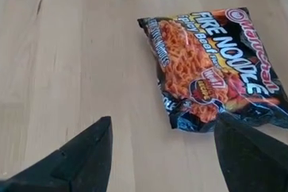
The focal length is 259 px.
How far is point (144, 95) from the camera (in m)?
0.245
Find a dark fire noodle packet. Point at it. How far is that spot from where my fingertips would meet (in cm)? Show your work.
Where the fingertips would meet: pixel (159, 131), depth ~ 10.9 cm
Dark fire noodle packet: pixel (220, 67), depth ~ 21.8 cm
Forward = object depth - fingertip depth = 21.8 - 10.9 = 10.9 cm
Right of the fingertips ~ 6.2 cm
Down from the fingertips ~ -3.5 cm
Straight-line distance = sqrt(forward**2 + right**2 + down**2) = sqrt(10.9**2 + 6.2**2 + (-3.5)**2) = 13.0 cm
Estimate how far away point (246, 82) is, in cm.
20.9
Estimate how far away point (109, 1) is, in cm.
30.3
